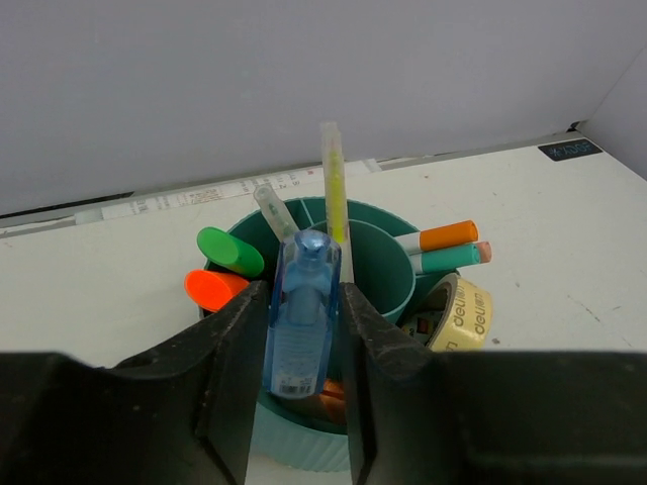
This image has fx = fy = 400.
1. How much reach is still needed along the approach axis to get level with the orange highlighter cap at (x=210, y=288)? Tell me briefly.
1.8 centimeters forward.
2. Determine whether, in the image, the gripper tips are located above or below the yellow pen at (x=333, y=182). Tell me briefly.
In the image, the gripper tips are below the yellow pen at (x=333, y=182).
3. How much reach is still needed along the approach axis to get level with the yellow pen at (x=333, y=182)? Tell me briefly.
5.8 centimeters forward.
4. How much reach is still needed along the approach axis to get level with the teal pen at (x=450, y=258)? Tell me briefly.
5.0 centimeters forward.
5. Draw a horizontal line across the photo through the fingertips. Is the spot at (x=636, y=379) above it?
No.
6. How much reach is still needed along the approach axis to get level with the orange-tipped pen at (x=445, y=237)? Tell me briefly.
6.1 centimeters forward.
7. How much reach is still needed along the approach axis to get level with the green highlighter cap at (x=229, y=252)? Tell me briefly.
3.7 centimeters forward.
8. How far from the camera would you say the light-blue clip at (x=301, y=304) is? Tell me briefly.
13.4 centimeters from the camera.
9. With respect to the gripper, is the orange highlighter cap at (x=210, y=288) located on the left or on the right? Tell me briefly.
Left!
